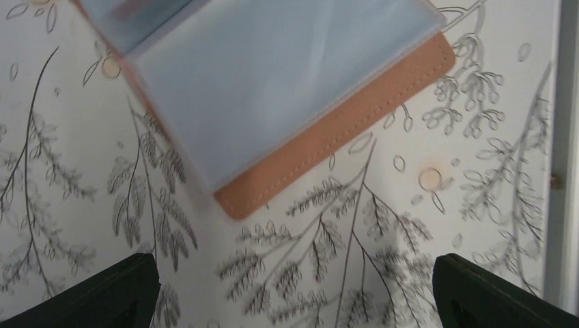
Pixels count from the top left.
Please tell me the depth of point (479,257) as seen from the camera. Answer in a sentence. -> The depth at point (479,257) is 11.9 cm.
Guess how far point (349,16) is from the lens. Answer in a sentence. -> The depth of point (349,16) is 11.2 cm.
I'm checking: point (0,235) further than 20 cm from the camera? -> No
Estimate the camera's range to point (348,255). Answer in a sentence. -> From the lens, point (348,255) is about 12.1 cm away.
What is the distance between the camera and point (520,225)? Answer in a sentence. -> The distance between the lens and point (520,225) is 11.7 cm.
